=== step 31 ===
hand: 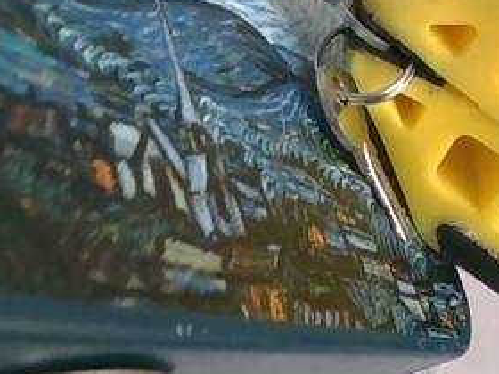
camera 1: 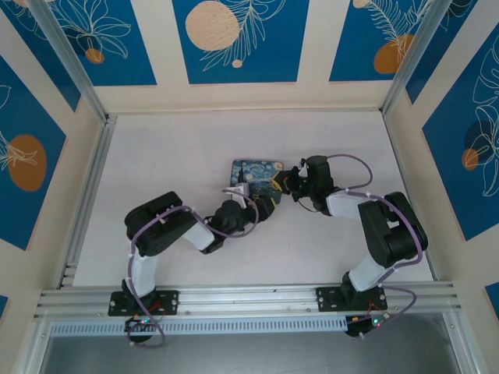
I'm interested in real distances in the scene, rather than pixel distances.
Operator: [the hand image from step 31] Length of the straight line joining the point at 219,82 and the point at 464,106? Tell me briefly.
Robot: Just about 4.1 cm.
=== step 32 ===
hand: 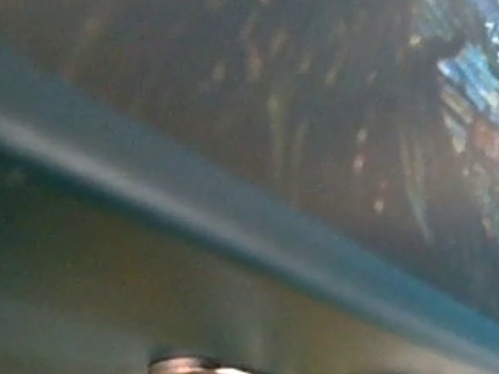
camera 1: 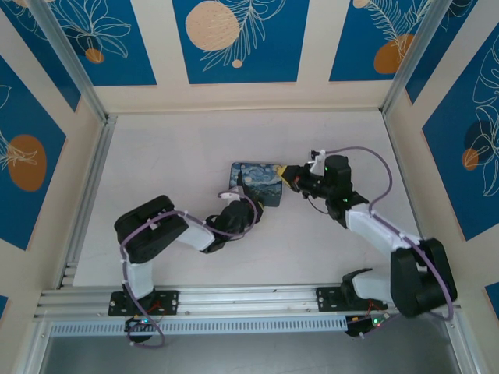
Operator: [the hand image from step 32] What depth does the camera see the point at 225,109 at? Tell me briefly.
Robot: The depth is 4.5 cm.
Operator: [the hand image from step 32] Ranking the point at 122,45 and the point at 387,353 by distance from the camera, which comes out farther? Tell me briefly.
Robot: The farther one is the point at 387,353.
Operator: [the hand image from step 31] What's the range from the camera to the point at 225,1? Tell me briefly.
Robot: 9.5 cm, roughly.
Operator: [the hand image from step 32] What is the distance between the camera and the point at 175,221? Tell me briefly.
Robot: Depth: 4.1 cm.
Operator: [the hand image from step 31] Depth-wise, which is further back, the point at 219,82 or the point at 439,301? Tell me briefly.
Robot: the point at 439,301
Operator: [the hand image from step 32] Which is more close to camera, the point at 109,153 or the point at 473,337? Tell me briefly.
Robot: Pretty sure it's the point at 109,153.
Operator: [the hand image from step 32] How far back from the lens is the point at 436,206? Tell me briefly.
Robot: The camera is 6.1 cm from the point at 436,206.
